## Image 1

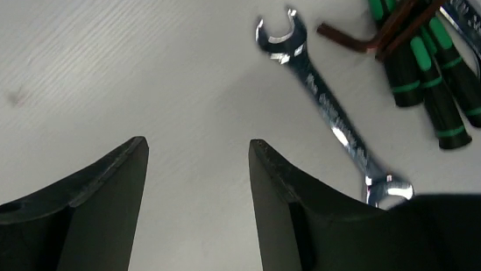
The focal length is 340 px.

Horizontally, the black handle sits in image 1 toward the right.
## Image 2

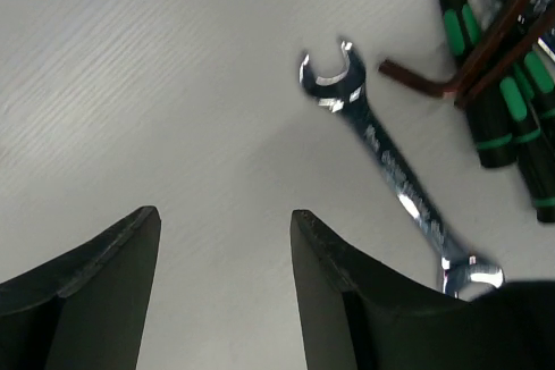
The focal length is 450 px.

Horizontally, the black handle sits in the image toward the right.
